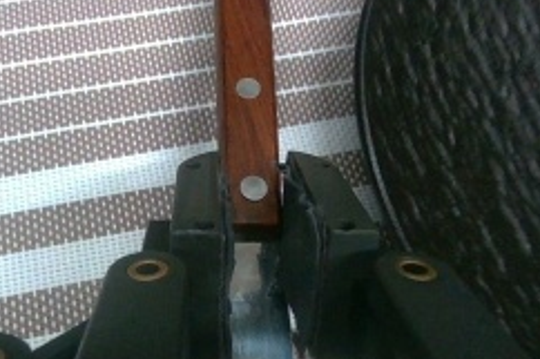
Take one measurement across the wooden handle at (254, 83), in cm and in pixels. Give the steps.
Actual size ≈ 1.1 cm
Edges: (220, 85), (274, 83)
Size in the image = √((274 - 220)² + (85 - 83)²) = 54 px
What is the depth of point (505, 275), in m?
0.117
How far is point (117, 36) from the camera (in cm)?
15.6
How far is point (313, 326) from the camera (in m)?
0.077
